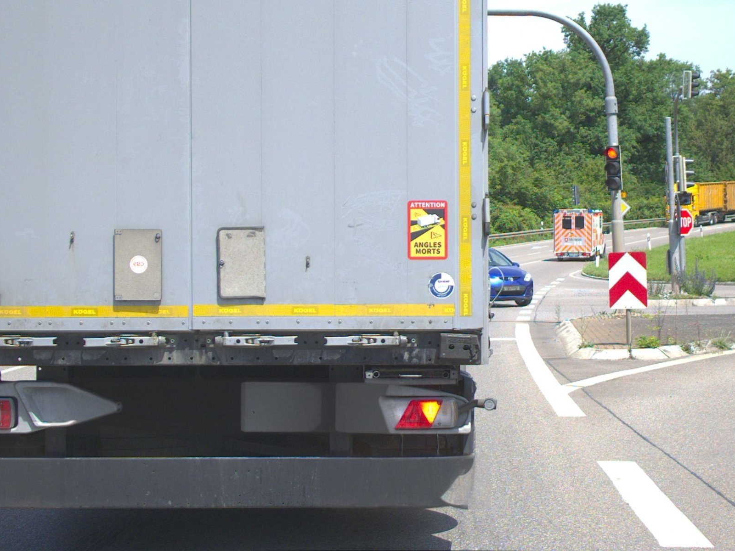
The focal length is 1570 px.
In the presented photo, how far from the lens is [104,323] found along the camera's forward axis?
22.0 feet

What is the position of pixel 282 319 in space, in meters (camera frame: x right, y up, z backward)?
(-0.36, -0.18, -6.68)

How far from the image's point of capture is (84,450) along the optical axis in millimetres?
7331

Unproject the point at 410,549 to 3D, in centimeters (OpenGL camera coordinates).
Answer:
(19, -123, -707)

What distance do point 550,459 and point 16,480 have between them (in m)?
5.13

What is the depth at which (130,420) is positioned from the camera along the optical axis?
6892 mm

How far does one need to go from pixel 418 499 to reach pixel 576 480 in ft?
11.3

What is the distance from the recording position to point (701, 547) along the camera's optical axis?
790 centimetres

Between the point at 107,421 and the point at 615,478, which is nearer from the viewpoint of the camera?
the point at 107,421

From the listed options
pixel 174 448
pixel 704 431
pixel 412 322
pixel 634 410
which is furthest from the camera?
pixel 634 410

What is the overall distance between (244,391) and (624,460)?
274 cm

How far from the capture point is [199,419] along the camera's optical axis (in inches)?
272

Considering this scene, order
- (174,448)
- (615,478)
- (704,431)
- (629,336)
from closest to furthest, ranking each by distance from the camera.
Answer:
(174,448) → (615,478) → (704,431) → (629,336)

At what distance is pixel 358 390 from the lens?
9.05 m

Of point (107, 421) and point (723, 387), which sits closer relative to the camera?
point (107, 421)

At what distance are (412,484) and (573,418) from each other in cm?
718

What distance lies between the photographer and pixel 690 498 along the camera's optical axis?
932cm

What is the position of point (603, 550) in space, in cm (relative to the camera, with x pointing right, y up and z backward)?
(117, -135, -777)

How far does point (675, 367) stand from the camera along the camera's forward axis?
62.8 feet

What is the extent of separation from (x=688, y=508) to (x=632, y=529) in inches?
33.9

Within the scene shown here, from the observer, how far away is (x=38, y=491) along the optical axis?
6.85 m

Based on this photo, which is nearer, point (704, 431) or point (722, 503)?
point (722, 503)

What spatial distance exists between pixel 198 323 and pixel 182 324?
0.07 meters
